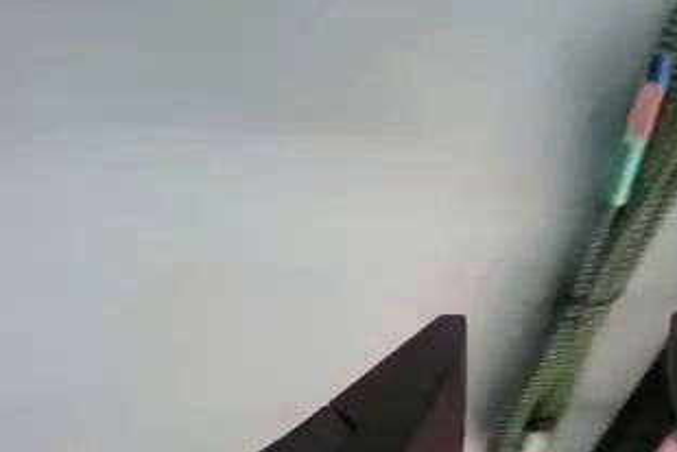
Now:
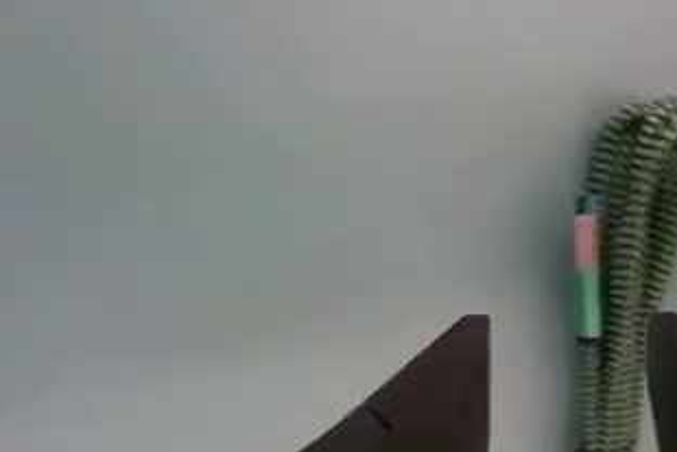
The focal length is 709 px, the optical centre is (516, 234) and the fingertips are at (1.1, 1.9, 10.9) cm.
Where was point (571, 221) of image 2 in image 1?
[638, 87]
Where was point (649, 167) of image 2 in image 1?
out of view
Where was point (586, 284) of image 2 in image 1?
[629, 156]
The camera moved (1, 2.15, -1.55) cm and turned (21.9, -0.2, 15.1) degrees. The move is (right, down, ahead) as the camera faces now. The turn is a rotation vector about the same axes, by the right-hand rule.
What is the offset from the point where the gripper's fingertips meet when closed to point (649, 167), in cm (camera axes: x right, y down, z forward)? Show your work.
In image 1: out of view, so can't triangulate
Depth ≈ 16.4 cm
Right of the camera = (x - centre x) * depth / focal length = (649 - 516) * 16.4 / 709 = 3.1 cm
Down from the camera = (y - centre y) * depth / focal length = (167 - 234) * 16.4 / 709 = -1.5 cm
From the fingertips = (right, down, depth) - fingertips = (3.1, -1.5, 16.4) - (1.1, 1.9, 10.9) = (2.0, -3.4, 5.5) cm
If I closed now, would that point be between the fingertips? no
